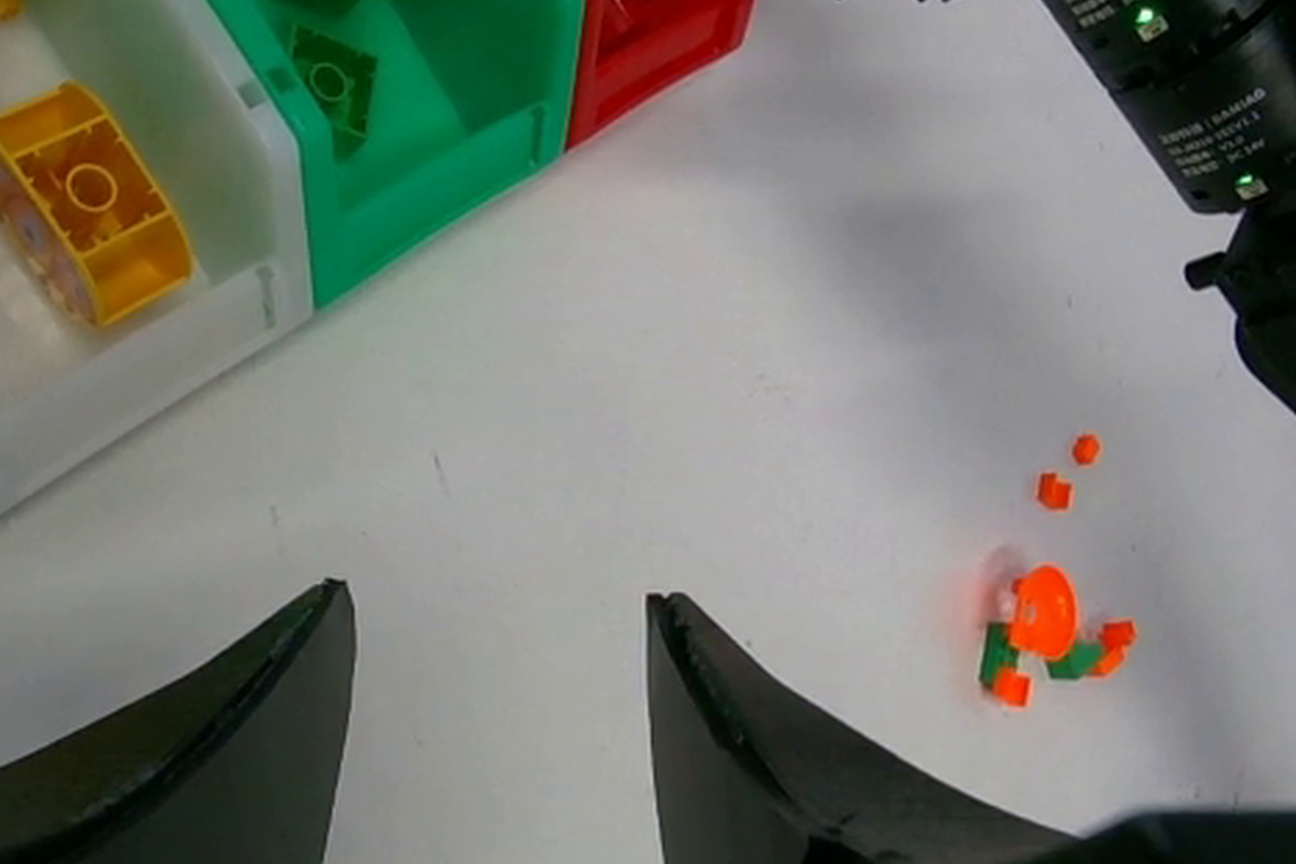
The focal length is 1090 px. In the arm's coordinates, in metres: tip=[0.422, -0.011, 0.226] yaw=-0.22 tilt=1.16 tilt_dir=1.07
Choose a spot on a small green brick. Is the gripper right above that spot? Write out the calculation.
Small green brick: pixel (336, 70)
Where the gripper would land: (144, 650)
Offset right in the picture ≈ 0.040 m
Offset up in the picture ≈ 0.191 m
Picture right, in the arm's axes = (cos(yaw), sin(yaw)) = (cos(-0.22), sin(-0.22)) = (0.976, -0.218)
Picture up, in the arm's axes = (-sin(yaw), cos(yaw)) = (0.218, 0.976)
Move = offset right · picture right + offset up · picture up = 0.040 · (0.976, -0.218) + 0.191 · (0.218, 0.976) = (0.081, 0.178) m
New position = tip + move = (0.422, -0.011) + (0.081, 0.178) = (0.503, 0.167) m
Length of the move = √(0.081² + 0.178²) = 0.196 m
Lined up (within 0.02 m)? 0.196 ≥ 0.02, so no
